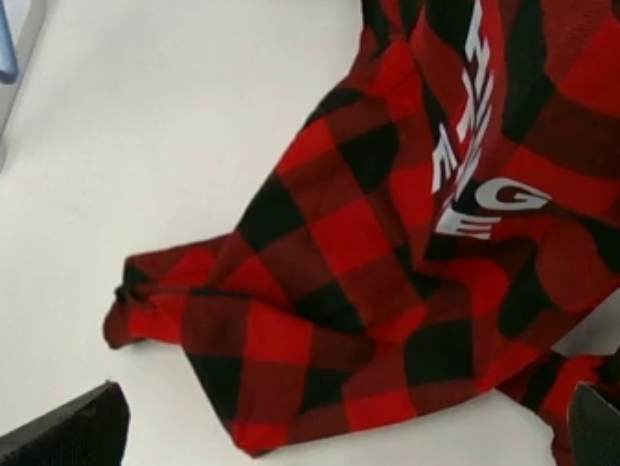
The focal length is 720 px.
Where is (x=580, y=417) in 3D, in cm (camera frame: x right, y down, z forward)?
(5.5, 3.7, 14.0)

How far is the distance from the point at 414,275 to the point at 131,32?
38.4 cm

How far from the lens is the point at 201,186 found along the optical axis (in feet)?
1.845

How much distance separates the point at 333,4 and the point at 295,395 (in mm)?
325

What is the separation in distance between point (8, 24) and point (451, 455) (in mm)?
583

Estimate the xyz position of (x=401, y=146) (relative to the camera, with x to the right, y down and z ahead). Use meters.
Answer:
(0.056, -0.051, 0.436)

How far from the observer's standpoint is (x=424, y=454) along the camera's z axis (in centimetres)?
40.5

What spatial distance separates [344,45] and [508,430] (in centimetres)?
32.4

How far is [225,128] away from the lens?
581mm

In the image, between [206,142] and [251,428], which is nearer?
[251,428]

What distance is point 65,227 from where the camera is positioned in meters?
0.598

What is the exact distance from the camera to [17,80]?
0.701m

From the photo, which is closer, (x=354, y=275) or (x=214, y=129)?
(x=354, y=275)

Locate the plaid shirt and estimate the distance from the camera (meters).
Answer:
(565, 126), 0.208 meters

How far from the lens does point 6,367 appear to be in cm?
55.4

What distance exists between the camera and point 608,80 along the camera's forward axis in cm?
18.0

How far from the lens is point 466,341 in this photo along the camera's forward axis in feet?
1.281

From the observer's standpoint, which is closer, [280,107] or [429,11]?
[429,11]
